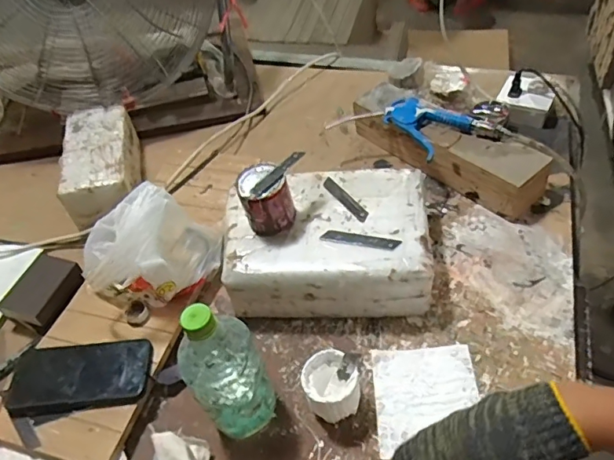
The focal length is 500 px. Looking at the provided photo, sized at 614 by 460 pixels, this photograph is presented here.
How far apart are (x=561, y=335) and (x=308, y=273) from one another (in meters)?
0.315

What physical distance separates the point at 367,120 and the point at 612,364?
3.427 ft

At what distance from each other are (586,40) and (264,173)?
2191 millimetres

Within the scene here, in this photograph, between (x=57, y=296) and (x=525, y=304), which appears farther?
(x=57, y=296)

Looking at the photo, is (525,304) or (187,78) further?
(187,78)

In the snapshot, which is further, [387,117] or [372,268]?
[387,117]

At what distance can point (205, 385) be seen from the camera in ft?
1.615

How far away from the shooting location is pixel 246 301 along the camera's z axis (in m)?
0.657

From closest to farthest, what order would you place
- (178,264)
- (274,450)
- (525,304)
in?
(274,450), (525,304), (178,264)

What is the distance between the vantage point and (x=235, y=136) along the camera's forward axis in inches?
37.50

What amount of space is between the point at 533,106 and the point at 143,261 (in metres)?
0.676

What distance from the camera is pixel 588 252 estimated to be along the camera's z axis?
159.1 centimetres

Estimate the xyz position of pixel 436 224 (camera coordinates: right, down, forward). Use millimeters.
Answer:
(195, -8, 749)

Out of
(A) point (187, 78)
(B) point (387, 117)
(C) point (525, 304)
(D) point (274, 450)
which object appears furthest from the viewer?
(A) point (187, 78)

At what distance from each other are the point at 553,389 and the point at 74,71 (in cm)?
89.4

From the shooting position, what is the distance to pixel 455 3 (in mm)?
2549

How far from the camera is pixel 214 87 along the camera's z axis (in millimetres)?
1033

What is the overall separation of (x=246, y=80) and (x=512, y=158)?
585mm

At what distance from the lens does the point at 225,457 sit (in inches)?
22.77

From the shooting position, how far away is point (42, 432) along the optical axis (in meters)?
0.589

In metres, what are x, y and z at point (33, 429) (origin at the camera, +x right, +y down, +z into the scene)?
(-0.324, 0.237, 0.592)

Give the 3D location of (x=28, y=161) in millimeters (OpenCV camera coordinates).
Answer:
(-529, -131, 948)

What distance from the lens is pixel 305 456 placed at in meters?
0.565
